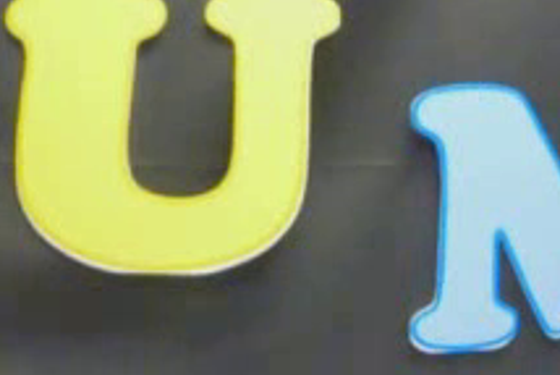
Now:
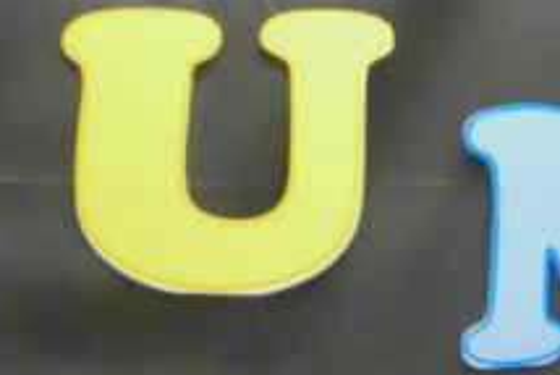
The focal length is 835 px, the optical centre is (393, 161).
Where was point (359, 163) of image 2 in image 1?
[304, 142]
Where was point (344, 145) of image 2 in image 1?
[288, 124]
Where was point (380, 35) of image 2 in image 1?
[327, 13]
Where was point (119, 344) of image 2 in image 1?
[59, 325]
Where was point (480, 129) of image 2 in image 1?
[427, 109]
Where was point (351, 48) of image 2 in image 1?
[298, 26]
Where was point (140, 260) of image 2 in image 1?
[80, 240]
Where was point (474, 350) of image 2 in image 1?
[422, 334]
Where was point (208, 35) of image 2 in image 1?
[153, 12]
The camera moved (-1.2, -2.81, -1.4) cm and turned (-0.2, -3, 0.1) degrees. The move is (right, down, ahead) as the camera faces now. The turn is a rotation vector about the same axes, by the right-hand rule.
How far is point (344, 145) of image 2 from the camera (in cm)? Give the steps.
Match in image 1: (288, 124)
Lens distortion: too large to triangulate
Depth ≈ 88.7 cm
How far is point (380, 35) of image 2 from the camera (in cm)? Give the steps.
Match in image 1: (327, 13)
Lens distortion: too large to triangulate
Depth ≈ 92.7 cm
